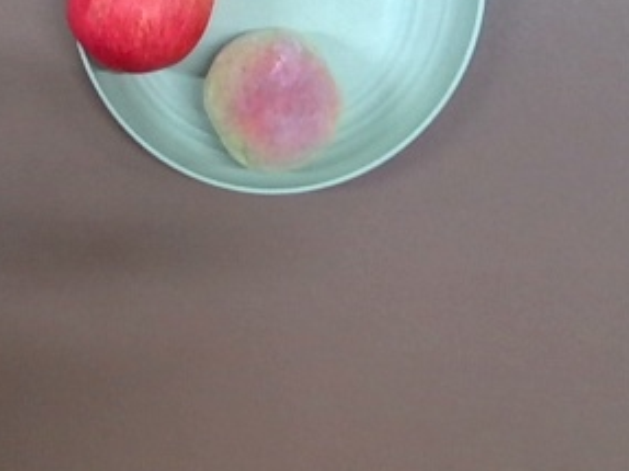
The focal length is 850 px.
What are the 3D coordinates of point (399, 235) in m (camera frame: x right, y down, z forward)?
(0.049, -0.001, 0.518)

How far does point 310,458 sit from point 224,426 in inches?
2.32

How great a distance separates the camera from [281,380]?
1.777 feet

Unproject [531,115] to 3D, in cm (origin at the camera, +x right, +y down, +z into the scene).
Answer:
(12.2, -6.9, 50.1)

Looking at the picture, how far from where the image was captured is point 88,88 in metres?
0.49

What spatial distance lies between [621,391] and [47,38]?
0.41m

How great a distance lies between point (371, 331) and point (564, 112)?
0.561ft

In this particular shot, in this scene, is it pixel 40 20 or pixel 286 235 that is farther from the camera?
pixel 286 235

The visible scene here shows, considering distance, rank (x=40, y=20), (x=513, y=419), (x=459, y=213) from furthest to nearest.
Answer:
(x=513, y=419) > (x=459, y=213) > (x=40, y=20)

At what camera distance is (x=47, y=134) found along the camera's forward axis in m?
0.49

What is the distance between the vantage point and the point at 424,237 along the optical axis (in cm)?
51.9

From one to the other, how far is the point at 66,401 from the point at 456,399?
248mm

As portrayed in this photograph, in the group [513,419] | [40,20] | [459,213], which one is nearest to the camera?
[40,20]

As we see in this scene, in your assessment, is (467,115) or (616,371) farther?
(616,371)

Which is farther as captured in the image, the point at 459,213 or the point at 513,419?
the point at 513,419

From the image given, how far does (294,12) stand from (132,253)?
0.572ft

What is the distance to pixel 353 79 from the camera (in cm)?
48.9

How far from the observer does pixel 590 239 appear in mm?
523

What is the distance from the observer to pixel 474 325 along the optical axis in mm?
535

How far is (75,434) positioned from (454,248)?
0.27 metres

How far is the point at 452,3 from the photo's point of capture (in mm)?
474

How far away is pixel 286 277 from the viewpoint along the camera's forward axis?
523 mm

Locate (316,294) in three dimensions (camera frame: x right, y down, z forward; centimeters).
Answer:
(0.0, 3.6, 52.7)
